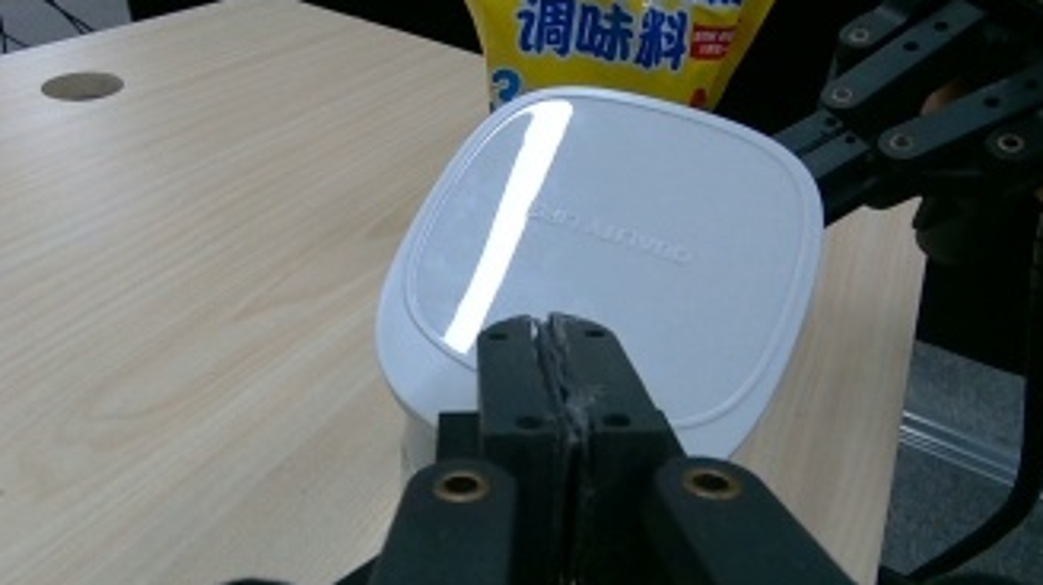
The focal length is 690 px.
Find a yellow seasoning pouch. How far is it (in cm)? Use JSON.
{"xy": [615, 14], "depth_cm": 26.0}
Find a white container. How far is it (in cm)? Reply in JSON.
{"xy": [618, 211], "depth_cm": 13.0}
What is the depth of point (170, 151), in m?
0.401
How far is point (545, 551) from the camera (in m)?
0.081
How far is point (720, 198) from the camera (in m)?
0.133
